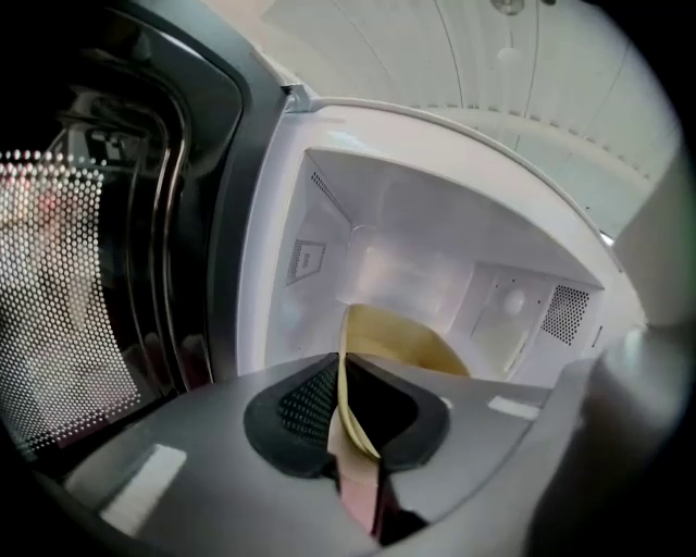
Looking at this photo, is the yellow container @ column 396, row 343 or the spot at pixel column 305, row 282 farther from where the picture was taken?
spot at pixel column 305, row 282
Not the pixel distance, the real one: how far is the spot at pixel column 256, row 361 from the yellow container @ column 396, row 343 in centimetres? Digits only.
15.2
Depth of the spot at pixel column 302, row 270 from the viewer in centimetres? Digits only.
21.4
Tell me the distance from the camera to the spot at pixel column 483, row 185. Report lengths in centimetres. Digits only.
6.3
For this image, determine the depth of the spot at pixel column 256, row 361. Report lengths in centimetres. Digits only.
10.2
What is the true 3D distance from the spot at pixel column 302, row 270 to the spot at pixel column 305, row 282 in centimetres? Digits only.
2.8
